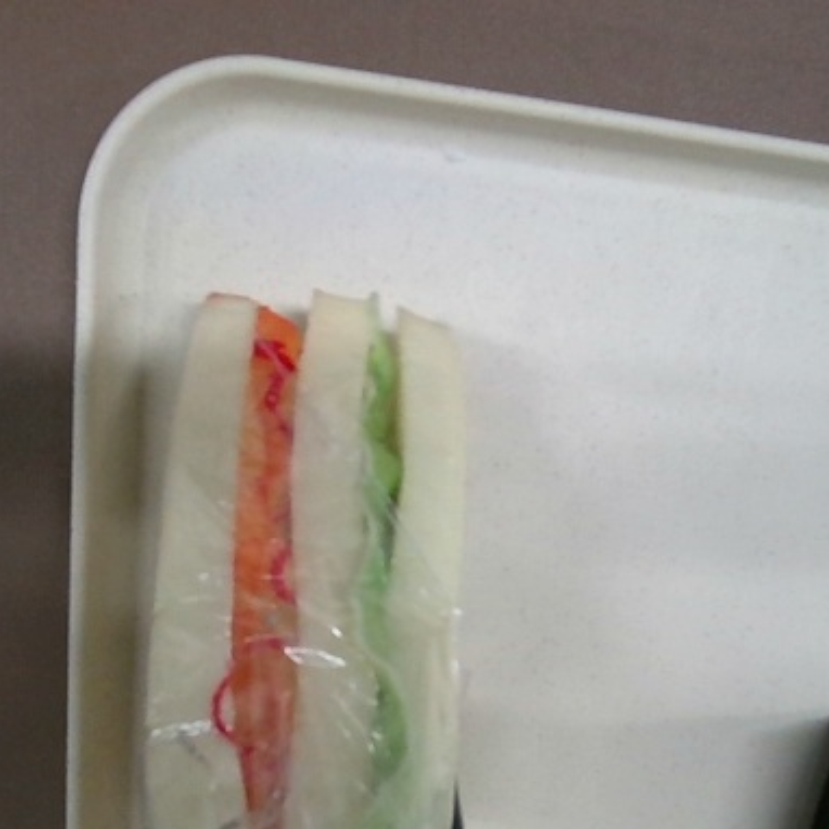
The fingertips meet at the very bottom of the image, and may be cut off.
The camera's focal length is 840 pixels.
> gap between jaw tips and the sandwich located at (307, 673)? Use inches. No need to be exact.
Distance is 2 inches.
